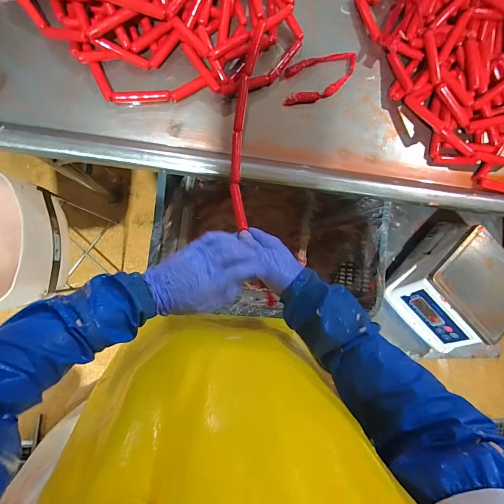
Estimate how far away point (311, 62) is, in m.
0.603
